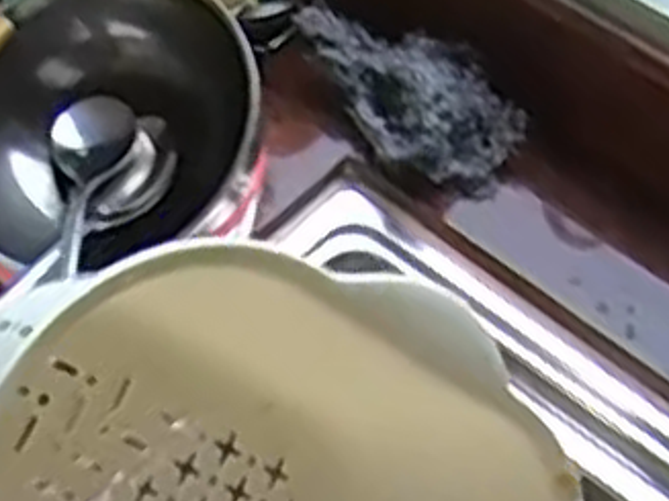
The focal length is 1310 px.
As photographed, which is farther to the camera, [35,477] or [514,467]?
[514,467]

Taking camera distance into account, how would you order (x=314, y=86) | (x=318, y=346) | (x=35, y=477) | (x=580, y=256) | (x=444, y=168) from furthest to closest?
(x=580, y=256), (x=314, y=86), (x=444, y=168), (x=318, y=346), (x=35, y=477)

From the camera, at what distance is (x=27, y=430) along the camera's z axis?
41.5cm

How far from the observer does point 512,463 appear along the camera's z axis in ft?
1.61

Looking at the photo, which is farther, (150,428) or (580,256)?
(580,256)

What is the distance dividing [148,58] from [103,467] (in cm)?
19.6

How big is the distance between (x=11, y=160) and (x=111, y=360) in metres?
0.15

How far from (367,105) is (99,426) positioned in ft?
0.82

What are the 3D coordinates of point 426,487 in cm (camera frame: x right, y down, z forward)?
(3.5, 8.9, 49.1)

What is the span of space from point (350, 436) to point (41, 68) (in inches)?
8.23

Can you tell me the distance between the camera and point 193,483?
0.45 m

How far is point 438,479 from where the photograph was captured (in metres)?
0.49

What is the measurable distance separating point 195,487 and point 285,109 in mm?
266

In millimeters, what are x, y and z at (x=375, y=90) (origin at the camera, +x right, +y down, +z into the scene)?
(20, -76, 626)

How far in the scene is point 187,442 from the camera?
1.460 feet

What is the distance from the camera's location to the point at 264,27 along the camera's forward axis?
0.67 metres

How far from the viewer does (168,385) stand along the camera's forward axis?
1.447 feet

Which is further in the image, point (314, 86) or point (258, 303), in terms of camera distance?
point (314, 86)

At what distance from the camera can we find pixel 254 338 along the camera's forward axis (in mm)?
445

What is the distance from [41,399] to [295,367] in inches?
3.44

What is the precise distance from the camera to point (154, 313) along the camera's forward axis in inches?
16.94

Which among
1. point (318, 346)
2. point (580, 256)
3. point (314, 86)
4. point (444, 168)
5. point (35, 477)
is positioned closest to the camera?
point (35, 477)

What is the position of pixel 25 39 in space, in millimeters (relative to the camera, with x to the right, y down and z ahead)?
(-127, -87, 551)
